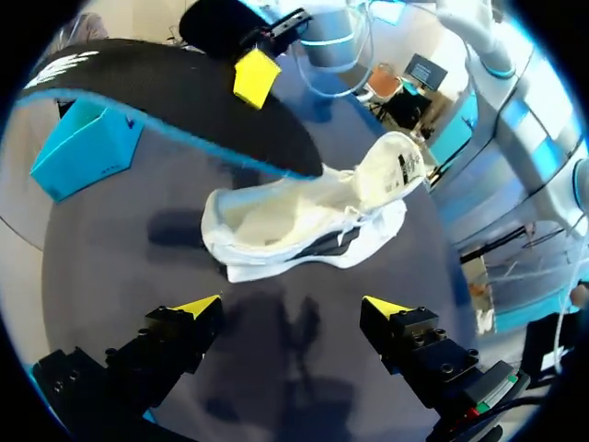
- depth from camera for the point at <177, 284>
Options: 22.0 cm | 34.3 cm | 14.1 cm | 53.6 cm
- 22.0 cm
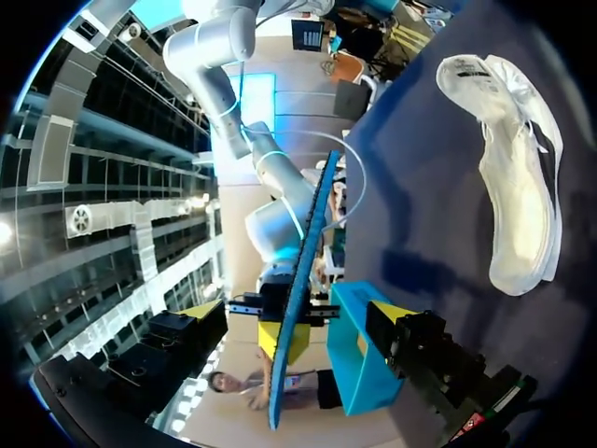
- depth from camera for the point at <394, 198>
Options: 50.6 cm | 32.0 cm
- 50.6 cm
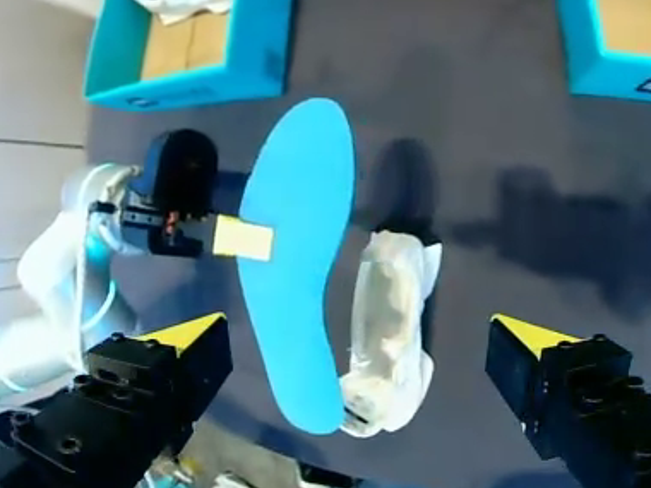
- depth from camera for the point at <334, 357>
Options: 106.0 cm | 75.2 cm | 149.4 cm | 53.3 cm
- 53.3 cm
